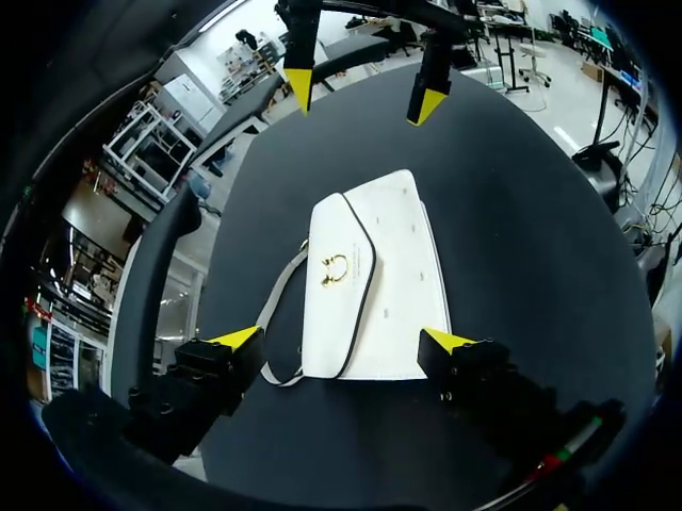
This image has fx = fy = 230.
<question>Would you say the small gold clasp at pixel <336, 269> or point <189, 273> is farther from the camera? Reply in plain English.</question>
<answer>The more distant is point <189, 273>.</answer>
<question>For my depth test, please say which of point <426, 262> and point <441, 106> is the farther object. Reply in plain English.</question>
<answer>Point <441, 106>, by depth.</answer>
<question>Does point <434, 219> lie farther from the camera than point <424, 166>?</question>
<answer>Nope.</answer>
